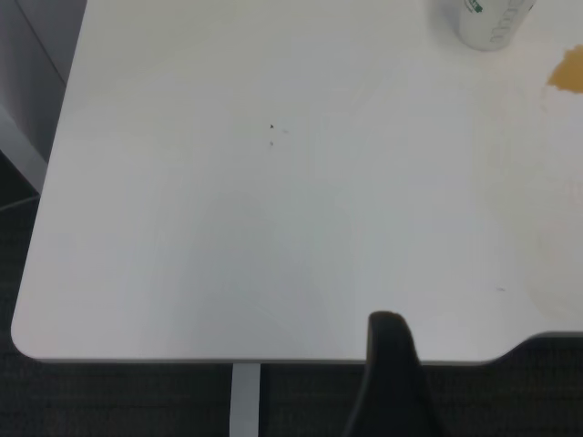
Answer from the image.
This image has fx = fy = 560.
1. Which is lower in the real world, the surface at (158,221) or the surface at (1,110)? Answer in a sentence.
The one that's lower is the surface at (158,221).
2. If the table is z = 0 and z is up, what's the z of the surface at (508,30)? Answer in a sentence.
Relative to the table, the height of the surface at (508,30) is 3.1 centimetres.
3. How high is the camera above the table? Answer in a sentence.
The camera is 47.3 centimetres above the table.
